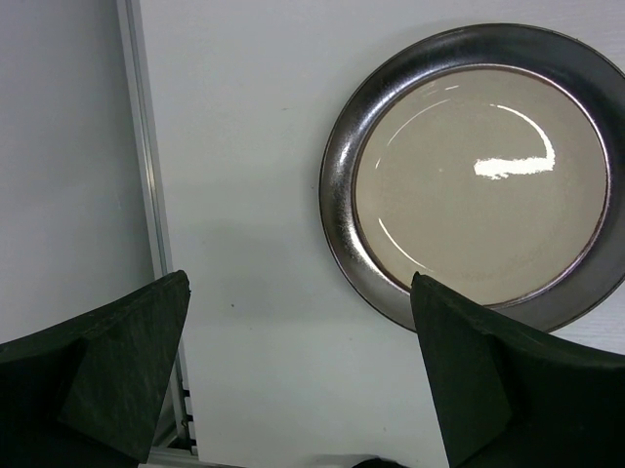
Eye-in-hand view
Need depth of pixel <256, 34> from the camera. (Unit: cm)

About 31.3 cm from the camera.

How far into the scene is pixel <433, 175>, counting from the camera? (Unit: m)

0.298 m, roughly.

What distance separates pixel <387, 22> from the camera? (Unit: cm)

28.8 cm, roughly.

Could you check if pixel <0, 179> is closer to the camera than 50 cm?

yes

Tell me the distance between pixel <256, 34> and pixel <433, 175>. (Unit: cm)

Approximately 18.4 cm.

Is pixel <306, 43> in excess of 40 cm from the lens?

no

